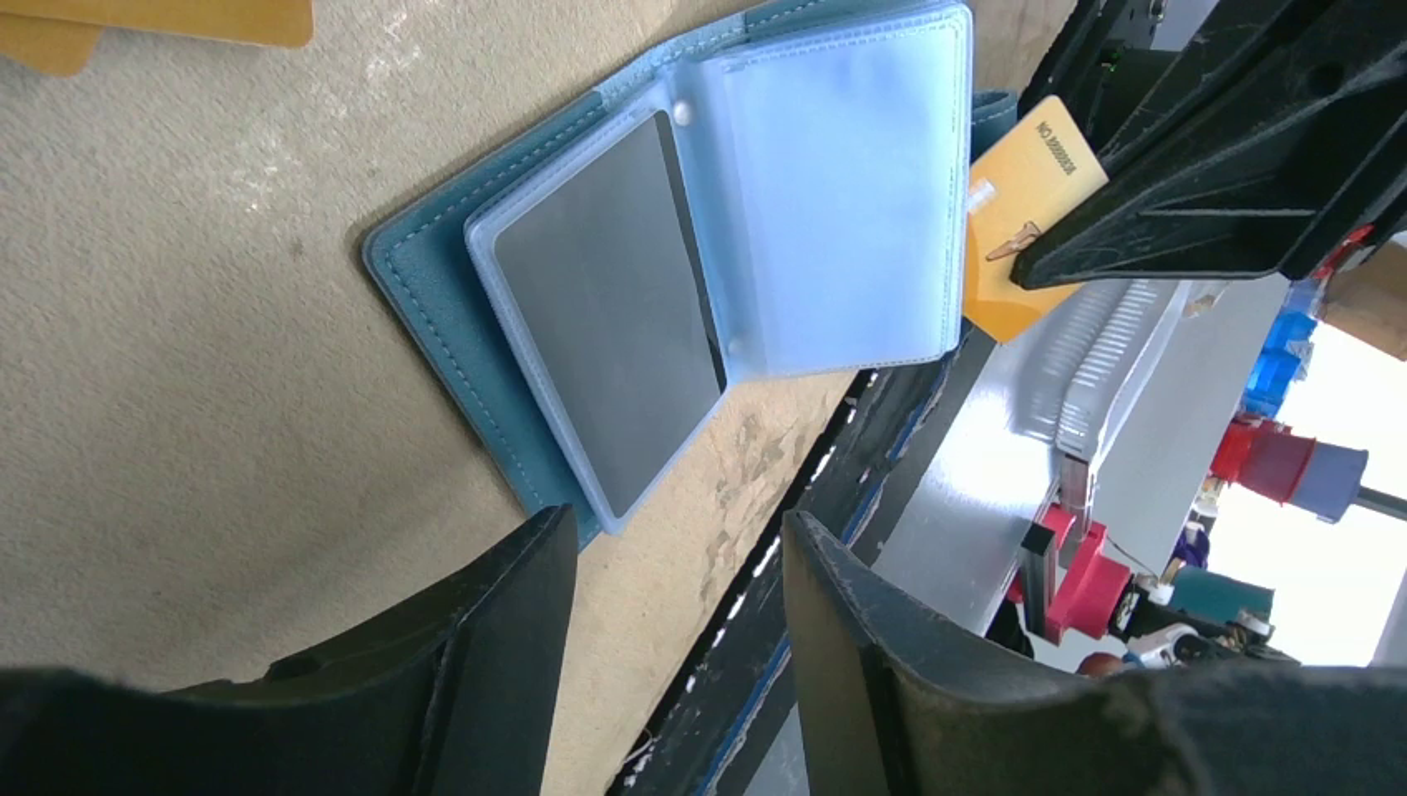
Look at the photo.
the orange-gold card seen at column 1037, row 174 depth estimate (cm): 18.9
the card holder seen at column 725, row 249 - width (cm): 11.4
